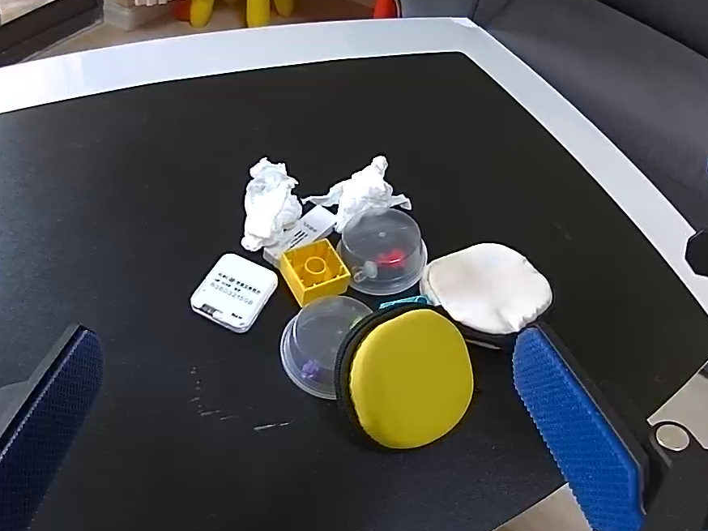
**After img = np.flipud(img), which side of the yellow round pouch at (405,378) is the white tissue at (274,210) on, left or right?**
left

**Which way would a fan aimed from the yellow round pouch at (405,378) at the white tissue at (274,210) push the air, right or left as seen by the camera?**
left

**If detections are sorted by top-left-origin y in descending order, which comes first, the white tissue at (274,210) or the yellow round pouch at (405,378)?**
the yellow round pouch

